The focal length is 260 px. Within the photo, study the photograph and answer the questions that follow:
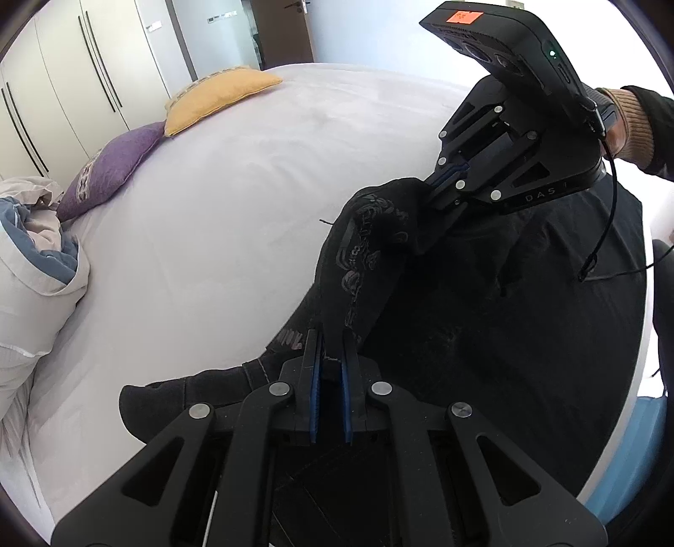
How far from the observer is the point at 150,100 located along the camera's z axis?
1229mm

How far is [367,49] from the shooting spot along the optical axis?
1.22 metres

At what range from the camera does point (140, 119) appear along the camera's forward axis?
49.95 inches

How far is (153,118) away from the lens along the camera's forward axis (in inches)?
52.79

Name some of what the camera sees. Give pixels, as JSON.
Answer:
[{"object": "white sheet", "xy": [219, 236]}, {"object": "tan cuff", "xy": [632, 122]}]

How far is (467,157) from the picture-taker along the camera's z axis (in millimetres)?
145

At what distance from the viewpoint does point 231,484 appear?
0.121 feet
